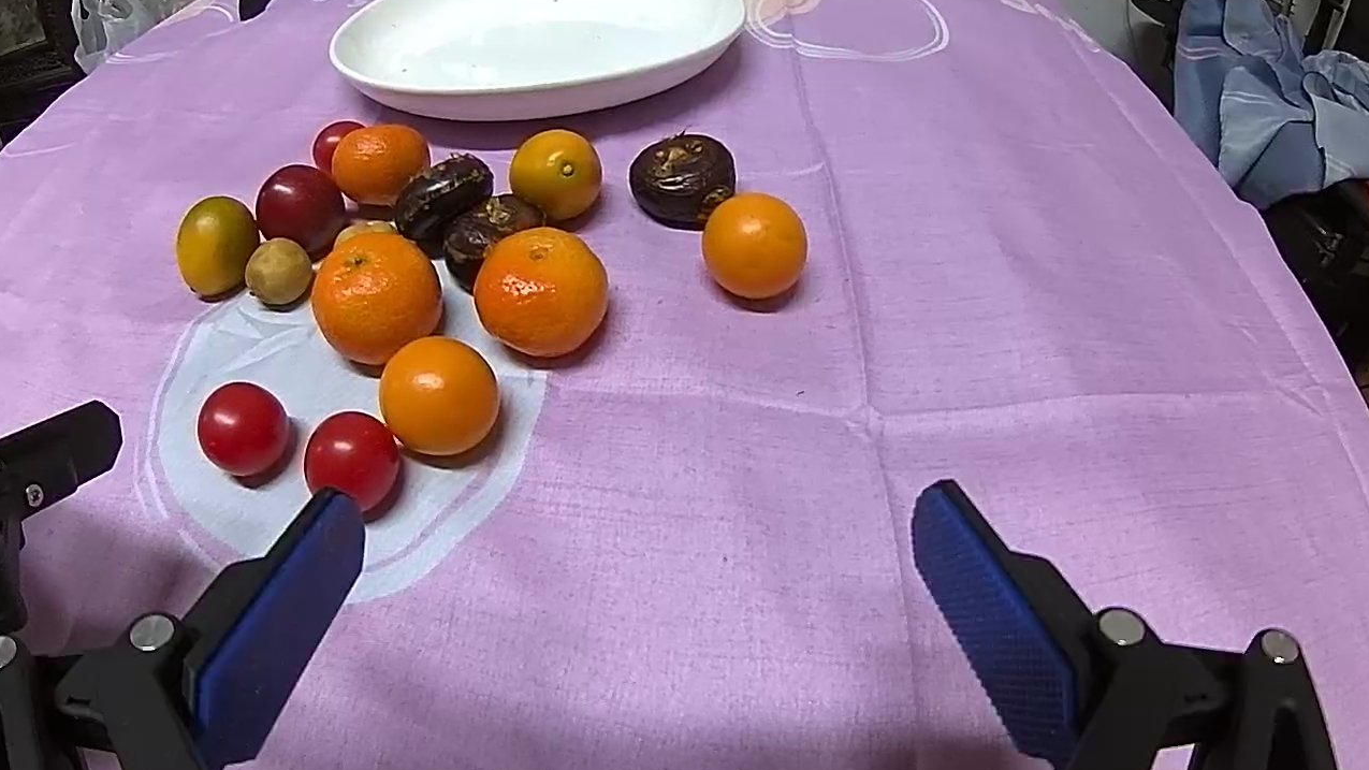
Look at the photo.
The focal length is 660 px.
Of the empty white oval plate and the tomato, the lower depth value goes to the tomato.
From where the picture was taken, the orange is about 220 millimetres away.
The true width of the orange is 37 millimetres.
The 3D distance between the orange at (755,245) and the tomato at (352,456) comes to 143 millimetres.
